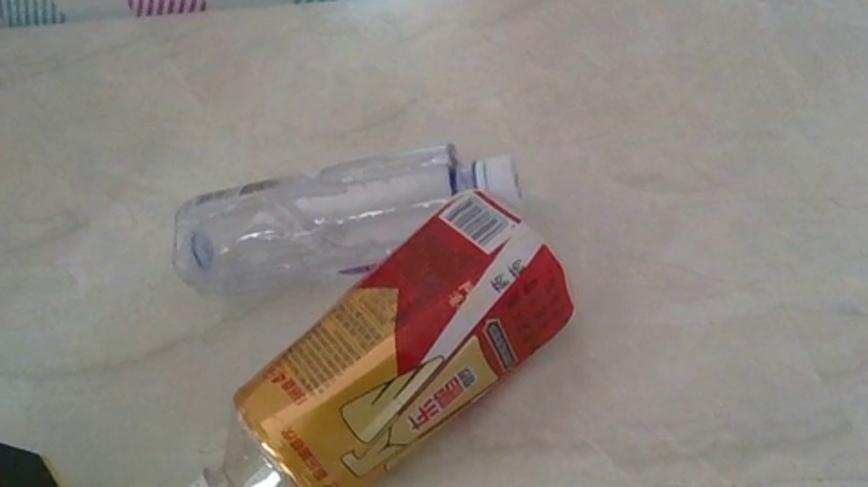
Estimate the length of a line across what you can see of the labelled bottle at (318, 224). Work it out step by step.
True size: about 18.3 cm
Edges: (174, 257), (516, 181)
Size in pixels = sqrt((516 - 174)^2 + (257 - 181)^2) = 350 px
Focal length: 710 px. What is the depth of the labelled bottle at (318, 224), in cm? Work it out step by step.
Distance from the camera = focal length * true size / size in pixels = 710 * 18.3 / 350 = 37.1 cm
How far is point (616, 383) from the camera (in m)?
0.31
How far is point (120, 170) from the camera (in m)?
0.51
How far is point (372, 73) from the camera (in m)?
0.49
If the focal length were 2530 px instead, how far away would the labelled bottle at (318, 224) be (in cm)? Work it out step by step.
Distance from the camera = focal length * true size / size in pixels = 2530 * 18.3 / 350 = 132.3 cm
